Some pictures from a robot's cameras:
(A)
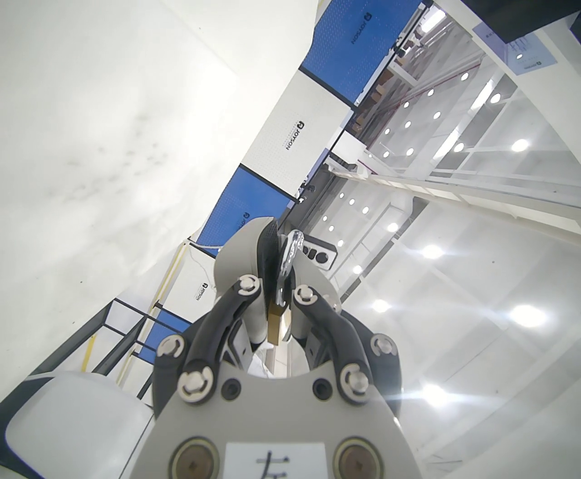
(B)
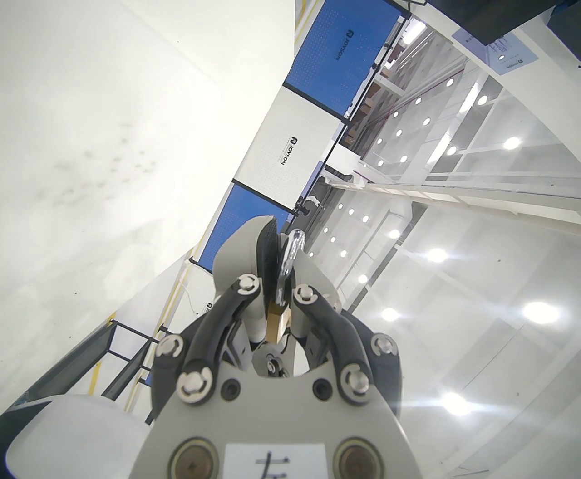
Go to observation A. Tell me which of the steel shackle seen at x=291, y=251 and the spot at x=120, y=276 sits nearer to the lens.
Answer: steel shackle seen at x=291, y=251
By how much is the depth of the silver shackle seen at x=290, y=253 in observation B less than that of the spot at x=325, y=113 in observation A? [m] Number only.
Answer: 2.45
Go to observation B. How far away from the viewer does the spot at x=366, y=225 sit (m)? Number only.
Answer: 6.35
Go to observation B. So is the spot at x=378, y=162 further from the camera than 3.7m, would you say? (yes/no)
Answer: yes
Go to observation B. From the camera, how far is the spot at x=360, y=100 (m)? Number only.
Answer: 2.51
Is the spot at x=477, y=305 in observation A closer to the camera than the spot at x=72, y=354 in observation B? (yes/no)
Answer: no
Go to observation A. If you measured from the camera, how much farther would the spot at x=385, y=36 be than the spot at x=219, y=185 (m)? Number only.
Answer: 1.64
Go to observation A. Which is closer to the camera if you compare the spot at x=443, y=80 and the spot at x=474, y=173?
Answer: spot at x=474, y=173
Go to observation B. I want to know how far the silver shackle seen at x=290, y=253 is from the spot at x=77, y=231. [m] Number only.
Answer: 0.19
